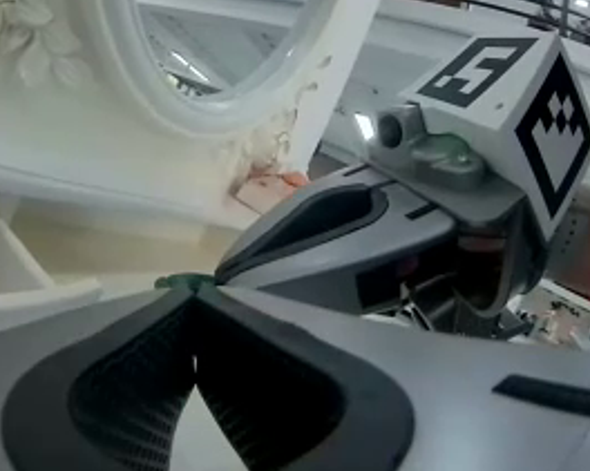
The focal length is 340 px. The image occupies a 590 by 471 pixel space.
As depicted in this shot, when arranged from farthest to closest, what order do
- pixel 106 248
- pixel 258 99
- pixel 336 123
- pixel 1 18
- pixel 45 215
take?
pixel 336 123 > pixel 258 99 > pixel 106 248 > pixel 45 215 > pixel 1 18

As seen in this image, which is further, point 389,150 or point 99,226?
point 99,226

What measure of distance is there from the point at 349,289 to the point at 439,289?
0.197 ft

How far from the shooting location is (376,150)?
7.65 inches

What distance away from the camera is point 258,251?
16.4 centimetres

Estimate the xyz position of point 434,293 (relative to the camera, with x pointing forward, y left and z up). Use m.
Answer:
(0.185, -0.072, -0.031)

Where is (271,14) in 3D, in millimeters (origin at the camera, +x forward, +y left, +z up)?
(3113, 136, 2321)

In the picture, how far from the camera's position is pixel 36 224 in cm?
26.1

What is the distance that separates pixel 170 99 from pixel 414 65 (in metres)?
3.256

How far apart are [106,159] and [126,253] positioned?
0.351 ft

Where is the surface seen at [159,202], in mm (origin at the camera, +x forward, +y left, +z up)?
(246, 102, 22)

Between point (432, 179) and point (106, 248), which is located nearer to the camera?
point (432, 179)

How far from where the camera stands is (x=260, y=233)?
6.79 inches

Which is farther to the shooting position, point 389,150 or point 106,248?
point 106,248

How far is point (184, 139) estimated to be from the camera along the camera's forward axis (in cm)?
38.8

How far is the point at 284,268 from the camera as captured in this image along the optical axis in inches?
5.93

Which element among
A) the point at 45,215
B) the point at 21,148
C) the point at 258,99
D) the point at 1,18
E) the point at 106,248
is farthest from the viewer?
the point at 258,99

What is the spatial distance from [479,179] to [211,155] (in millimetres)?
381

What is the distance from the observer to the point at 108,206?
191 mm

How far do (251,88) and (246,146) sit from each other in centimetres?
9.5

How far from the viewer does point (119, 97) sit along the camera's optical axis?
27.1 centimetres

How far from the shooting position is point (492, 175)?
0.494ft

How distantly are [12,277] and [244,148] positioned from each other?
1.458 ft
